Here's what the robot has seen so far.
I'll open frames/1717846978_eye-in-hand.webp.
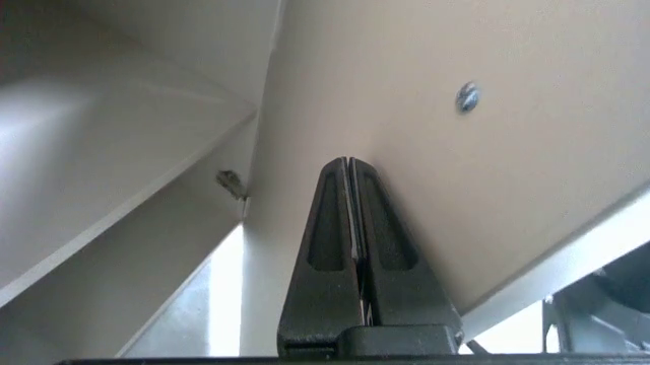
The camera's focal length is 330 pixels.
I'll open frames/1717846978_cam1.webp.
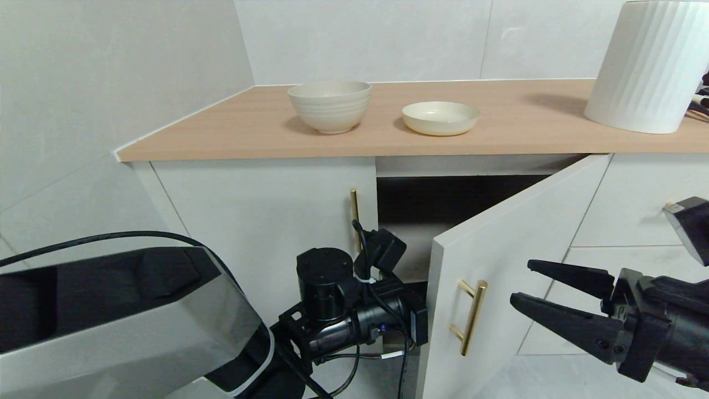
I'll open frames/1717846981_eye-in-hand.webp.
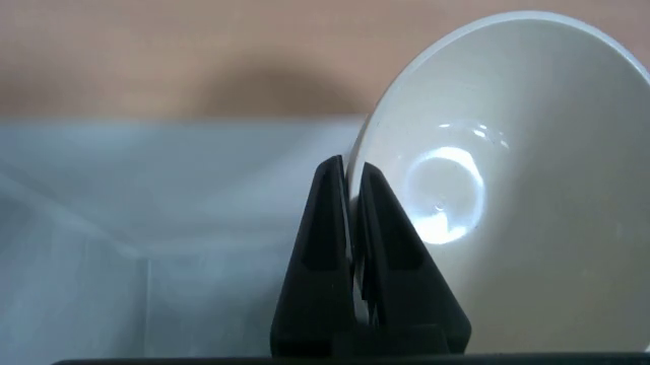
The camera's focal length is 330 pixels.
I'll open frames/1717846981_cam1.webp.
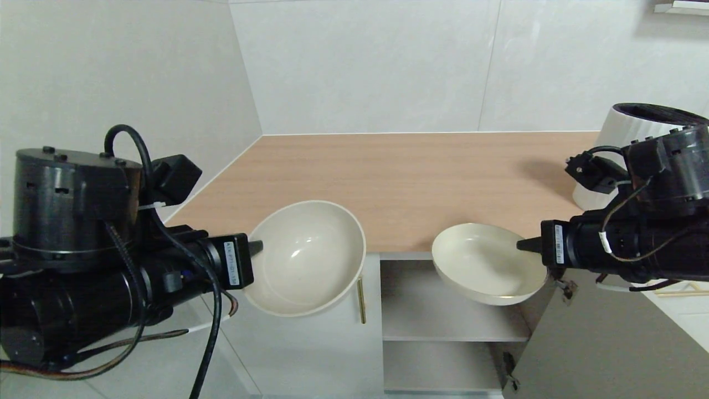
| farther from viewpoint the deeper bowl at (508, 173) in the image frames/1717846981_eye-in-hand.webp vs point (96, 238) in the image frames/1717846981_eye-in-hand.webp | Point (96, 238) in the image frames/1717846981_eye-in-hand.webp. |
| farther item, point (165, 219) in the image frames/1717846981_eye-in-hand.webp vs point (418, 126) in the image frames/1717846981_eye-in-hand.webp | Point (165, 219) in the image frames/1717846981_eye-in-hand.webp. |
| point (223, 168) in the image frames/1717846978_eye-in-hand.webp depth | 53.3 cm. |
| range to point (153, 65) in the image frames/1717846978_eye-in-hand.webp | 45.2 cm. |
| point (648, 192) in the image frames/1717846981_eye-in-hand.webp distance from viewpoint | 13.0 cm. |
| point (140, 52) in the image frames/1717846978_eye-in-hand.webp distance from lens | 46.3 cm. |
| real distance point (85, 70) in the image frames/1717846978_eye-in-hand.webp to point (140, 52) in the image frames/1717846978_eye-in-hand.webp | 8.3 cm. |
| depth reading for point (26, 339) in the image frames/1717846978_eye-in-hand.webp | 42.5 cm. |
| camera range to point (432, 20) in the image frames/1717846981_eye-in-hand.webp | 27.7 cm. |
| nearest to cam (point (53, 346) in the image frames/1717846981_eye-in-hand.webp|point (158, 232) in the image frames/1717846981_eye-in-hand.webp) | Point (53, 346) in the image frames/1717846981_eye-in-hand.webp. |
